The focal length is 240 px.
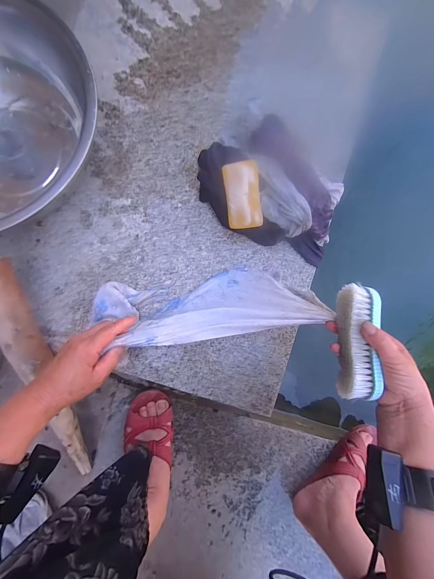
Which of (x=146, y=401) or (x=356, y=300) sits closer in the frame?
(x=356, y=300)

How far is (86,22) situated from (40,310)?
22.37 inches

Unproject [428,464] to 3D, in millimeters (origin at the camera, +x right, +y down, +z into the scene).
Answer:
(233, 193, 268)

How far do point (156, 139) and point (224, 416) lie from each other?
23.17 inches

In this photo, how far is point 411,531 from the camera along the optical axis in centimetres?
25.6

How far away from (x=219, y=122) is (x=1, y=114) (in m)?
0.414

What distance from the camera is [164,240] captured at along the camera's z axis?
46.7cm

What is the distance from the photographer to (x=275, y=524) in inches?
21.37

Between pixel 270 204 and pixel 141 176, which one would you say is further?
pixel 141 176

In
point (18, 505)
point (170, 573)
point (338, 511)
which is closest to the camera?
point (18, 505)

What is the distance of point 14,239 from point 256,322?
0.456m

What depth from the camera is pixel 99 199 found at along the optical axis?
46.1 centimetres

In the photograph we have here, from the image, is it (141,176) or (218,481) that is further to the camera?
(218,481)

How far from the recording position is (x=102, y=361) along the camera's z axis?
1.084 feet

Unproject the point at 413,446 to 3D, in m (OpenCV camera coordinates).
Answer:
(0.226, 0.181, 0.281)

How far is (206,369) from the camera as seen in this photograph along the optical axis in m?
0.460

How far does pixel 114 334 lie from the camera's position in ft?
1.100

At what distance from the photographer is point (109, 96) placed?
47.6 centimetres

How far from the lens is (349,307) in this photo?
33.8 cm

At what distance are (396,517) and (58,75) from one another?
2.494 feet

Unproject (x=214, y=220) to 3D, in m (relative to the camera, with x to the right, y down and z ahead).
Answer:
(-0.004, -0.135, 0.477)

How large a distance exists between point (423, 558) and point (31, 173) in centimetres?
76.7

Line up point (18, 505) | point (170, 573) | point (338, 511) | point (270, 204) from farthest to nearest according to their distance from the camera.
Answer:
point (170, 573)
point (338, 511)
point (270, 204)
point (18, 505)
